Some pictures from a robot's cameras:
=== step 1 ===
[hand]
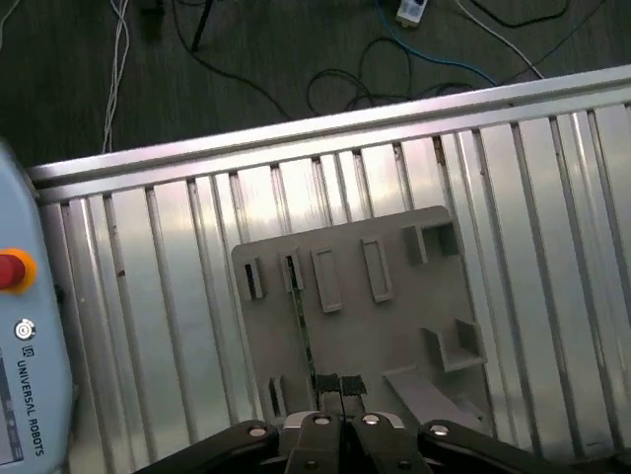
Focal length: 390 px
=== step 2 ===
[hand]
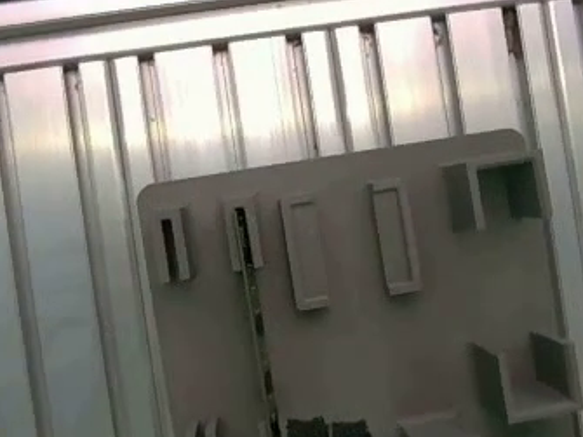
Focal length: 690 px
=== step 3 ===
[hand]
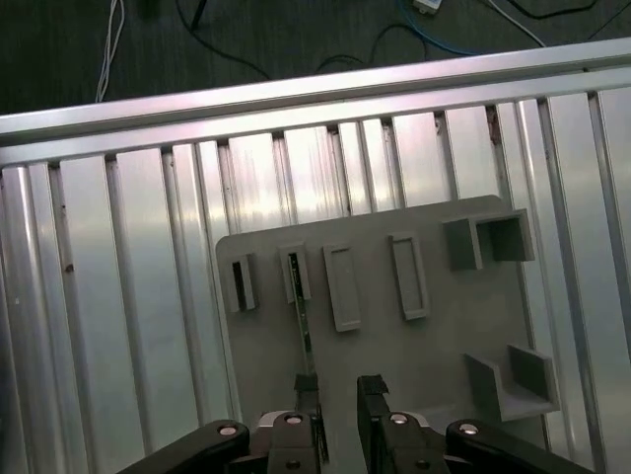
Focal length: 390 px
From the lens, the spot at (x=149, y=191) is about 275 millimeters away.
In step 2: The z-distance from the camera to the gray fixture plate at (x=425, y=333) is 363 millimeters.
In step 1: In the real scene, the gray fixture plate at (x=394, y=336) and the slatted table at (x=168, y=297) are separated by 213 millimeters, point to point.
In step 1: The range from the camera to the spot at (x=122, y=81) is 1200 millimeters.
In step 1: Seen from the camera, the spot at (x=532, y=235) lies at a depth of 376 millimeters.
